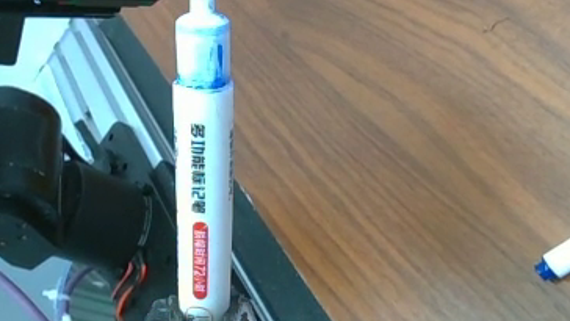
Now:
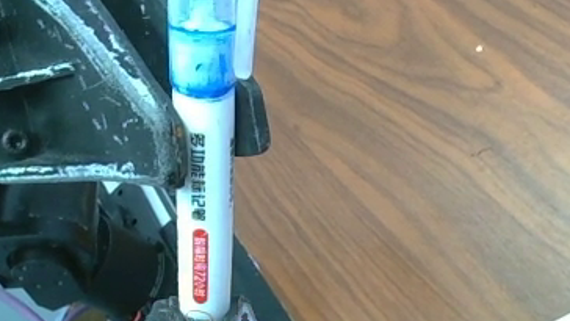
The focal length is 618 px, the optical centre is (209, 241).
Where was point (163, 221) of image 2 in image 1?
[154, 162]
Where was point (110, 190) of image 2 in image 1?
[102, 136]
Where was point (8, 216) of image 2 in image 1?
out of view
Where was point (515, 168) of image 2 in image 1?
[539, 37]
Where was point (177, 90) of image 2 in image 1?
moved
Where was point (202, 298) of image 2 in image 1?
moved
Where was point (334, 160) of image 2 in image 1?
[326, 65]
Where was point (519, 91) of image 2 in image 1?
out of view
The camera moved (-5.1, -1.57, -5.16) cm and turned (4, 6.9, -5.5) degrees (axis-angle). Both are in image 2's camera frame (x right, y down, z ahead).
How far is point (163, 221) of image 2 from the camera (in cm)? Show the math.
Match in image 1: (154, 162)
Lens distortion: small
With the camera's turn undone = (154, 162) rotated by (-4, -6.9, 5.5) degrees = (84, 196)
Parallax in x = 84 - 163 = -79 px
Pixels from centre = 84 - 209 = -125 px
Depth = (focal length * move right - pixels from centre * move ahead) / parallax = (618 * (-5.1) - (-125) * (-5.16)) / (-79) = (-3151.8 - 645) / (-79) = -3796.8 / (-79) = 48.1 cm
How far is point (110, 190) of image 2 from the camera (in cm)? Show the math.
Match in image 1: (102, 136)
Lens distortion: small
With the camera's turn undone = (102, 136) rotated by (-4, -6.9, 5.5) degrees = (34, 164)
Parallax in x = 34 - 110 = -76 px
Pixels from centre = 34 - 209 = -175 px
Depth = (focal length * move right - pixels from centre * move ahead) / parallax = (618 * (-5.1) - (-175) * (-5.16)) / (-76) = (-3151.8 - 903) / (-76) = -4054.8 / (-76) = 53.4 cm
